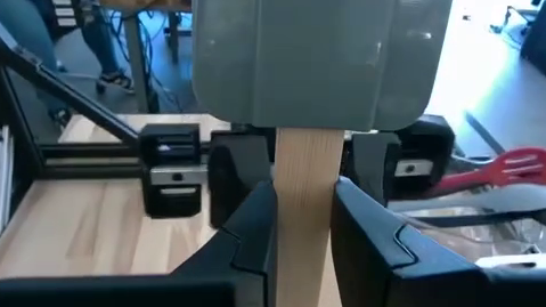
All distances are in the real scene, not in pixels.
As the crow flies, pixel (379, 171) to pixel (538, 195) is 37.4 cm.
Pixel (511, 75) and pixel (1, 188) are 352.1 cm apart.
The camera sees pixel (1, 188) at a depth of 52.2 cm.
The estimated distance from pixel (495, 62) to pixel (96, 113) is 361.1 cm.
The scene depth at pixel (495, 62) is 325.8 cm.
Between pixel (538, 195) and pixel (483, 101), the greater distance from the camera belongs to pixel (483, 101).
Measured from the camera, the farther of pixel (511, 75) and pixel (96, 113) is pixel (511, 75).
